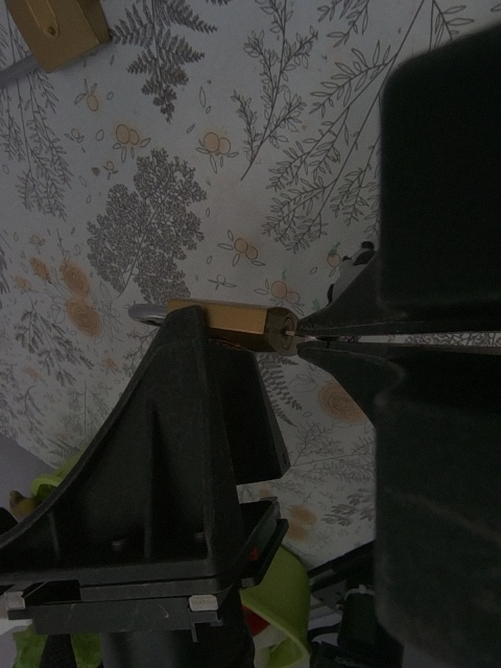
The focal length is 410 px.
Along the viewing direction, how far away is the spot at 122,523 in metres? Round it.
approximately 0.14 metres
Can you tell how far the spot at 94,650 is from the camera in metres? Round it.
approximately 0.36 metres
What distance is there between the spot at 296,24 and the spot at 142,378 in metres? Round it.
approximately 0.16 metres
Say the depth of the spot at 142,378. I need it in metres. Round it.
approximately 0.14 metres
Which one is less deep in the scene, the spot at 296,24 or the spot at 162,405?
the spot at 162,405
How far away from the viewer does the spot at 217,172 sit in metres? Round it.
approximately 0.23 metres
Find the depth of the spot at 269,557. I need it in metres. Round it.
approximately 0.15 metres
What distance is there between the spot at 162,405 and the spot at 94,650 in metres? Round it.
approximately 0.36 metres
